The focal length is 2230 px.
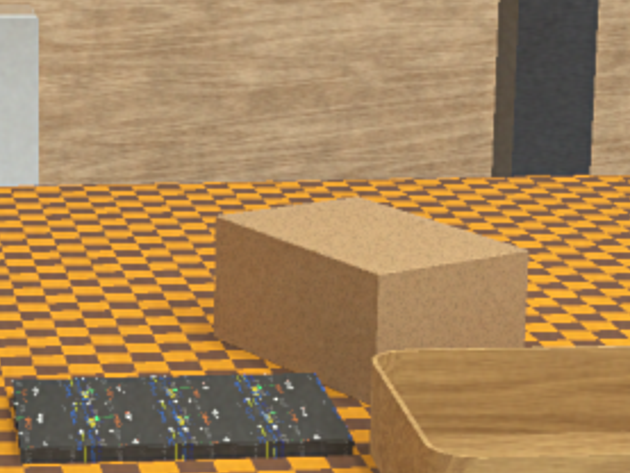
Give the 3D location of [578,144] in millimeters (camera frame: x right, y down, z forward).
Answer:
(299, -105, 2544)

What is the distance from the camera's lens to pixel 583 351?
1.40 meters

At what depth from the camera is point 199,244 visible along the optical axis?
1.88m

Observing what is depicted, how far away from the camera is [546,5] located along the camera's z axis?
249.7 centimetres

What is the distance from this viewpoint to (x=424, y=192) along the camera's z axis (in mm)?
2102

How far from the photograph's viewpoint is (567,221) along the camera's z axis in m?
2.00

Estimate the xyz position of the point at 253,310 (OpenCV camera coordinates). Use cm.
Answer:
(-4.3, 5.2, 156.0)

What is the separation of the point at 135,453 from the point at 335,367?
0.20 m

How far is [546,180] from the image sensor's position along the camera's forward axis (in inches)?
85.28

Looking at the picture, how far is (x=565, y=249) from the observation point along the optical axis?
1.90 m

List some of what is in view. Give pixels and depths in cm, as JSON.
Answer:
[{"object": "box", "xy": [360, 287], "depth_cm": 145.4}, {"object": "book", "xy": [176, 419], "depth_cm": 139.1}]

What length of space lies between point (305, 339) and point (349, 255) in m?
0.07

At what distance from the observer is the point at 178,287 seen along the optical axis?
173.9 cm
